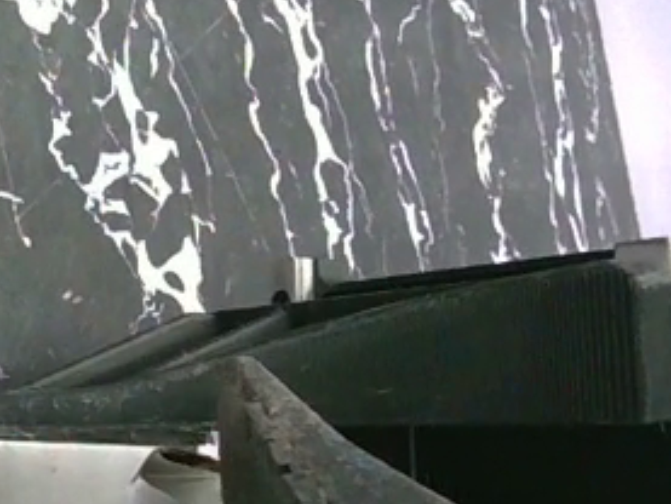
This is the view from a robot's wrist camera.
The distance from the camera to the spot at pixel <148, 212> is 279 mm.
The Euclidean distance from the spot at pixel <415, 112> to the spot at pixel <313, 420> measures 335 mm.
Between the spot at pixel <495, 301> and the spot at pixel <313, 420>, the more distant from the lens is the spot at pixel <495, 301>.
